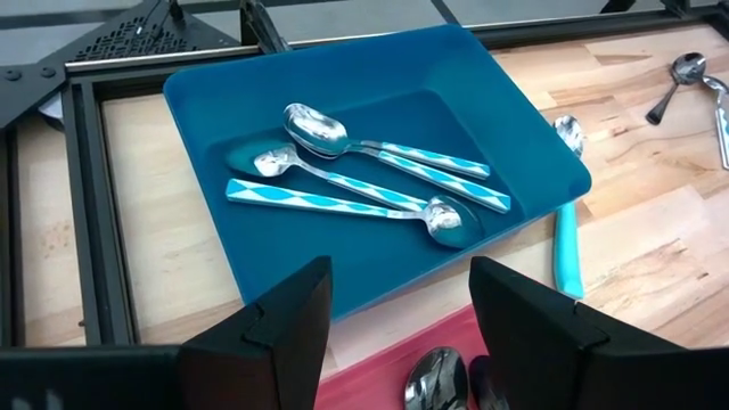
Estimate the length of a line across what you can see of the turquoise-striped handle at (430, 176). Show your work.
Real span: about 11.9 cm
Edge pixels: (377, 156), (509, 206)
Span in the image = sqrt((509 - 377)^2 + (206 - 156)^2) = 141 px
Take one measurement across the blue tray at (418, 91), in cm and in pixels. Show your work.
Real span: about 26.3 cm
Edge pixels: (210, 213), (522, 94)
Span in the image = sqrt((522 - 210)^2 + (213 - 94)^2) = 334 px
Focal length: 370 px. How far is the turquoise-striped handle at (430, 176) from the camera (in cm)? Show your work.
Distance from the camera = focal length * real span / span in the image = 370 * 11.9 / 141 = 31.2 cm
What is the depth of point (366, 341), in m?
0.248
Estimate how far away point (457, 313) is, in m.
0.267
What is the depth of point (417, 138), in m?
0.342
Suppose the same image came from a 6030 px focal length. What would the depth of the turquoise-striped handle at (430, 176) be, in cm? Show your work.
Distance from the camera = focal length * real span / span in the image = 6030 * 11.9 / 141 = 508.9 cm
